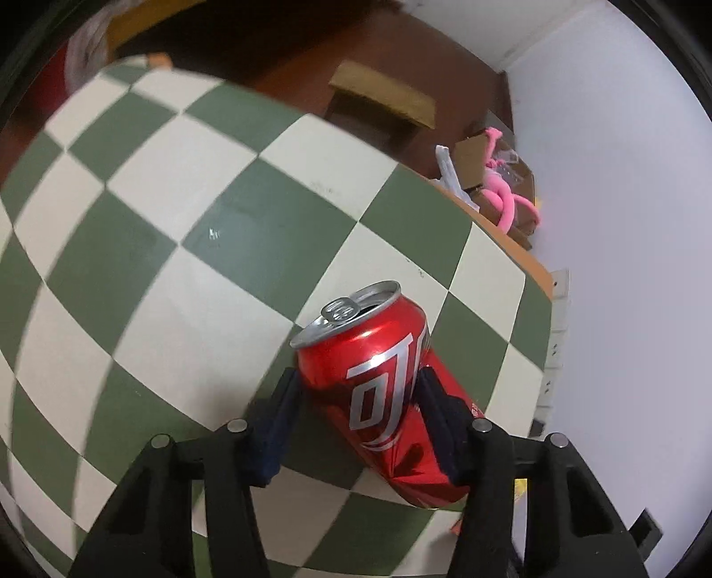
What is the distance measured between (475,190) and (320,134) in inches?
25.82

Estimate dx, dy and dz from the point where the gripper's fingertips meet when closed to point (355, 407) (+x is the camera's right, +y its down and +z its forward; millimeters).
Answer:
(-1, 7, -29)

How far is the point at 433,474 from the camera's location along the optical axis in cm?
10.6

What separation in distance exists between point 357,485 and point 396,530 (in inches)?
2.34

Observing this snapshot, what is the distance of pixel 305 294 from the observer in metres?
0.154

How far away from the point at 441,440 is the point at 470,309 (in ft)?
0.468

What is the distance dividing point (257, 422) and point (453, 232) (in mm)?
194

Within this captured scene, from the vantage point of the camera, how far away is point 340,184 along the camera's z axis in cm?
17.5

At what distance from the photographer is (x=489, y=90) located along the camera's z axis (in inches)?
51.66

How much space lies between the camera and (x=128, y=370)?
107 millimetres

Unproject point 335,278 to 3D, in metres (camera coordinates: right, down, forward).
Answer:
(-0.014, -0.014, 0.163)

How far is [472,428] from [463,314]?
13.6 cm

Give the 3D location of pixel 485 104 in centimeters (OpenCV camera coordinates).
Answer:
(76.6, -119.2, 120.4)

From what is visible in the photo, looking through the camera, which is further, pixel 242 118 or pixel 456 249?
pixel 456 249

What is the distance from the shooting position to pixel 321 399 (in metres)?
0.107

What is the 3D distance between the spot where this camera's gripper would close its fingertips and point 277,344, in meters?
0.047

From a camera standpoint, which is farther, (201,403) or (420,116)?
(420,116)

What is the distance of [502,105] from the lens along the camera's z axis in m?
1.288

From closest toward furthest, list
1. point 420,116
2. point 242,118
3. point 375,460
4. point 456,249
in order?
1. point 375,460
2. point 242,118
3. point 456,249
4. point 420,116

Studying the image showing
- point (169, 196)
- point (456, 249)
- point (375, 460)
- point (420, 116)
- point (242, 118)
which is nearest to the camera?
point (375, 460)

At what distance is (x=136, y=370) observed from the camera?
0.357 ft

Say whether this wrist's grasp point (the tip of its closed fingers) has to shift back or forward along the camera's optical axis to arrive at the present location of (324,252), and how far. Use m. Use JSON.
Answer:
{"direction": "forward", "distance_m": 0.032}

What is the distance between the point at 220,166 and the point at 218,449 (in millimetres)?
161

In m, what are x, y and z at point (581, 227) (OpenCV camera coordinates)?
(0.643, -0.212, 0.573)

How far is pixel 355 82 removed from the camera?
514 millimetres

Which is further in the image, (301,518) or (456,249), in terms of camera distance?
(456,249)

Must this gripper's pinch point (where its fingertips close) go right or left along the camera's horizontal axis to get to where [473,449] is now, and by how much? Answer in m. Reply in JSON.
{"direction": "right", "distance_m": 0.035}
